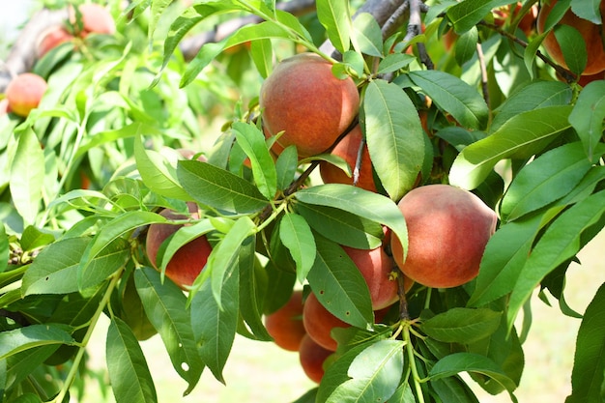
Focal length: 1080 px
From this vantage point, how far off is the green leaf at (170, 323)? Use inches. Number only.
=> 29.8
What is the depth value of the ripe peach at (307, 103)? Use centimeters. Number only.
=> 74.1
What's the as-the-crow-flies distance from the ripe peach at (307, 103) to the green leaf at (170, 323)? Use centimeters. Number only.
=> 18.1
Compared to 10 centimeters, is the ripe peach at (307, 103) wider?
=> No
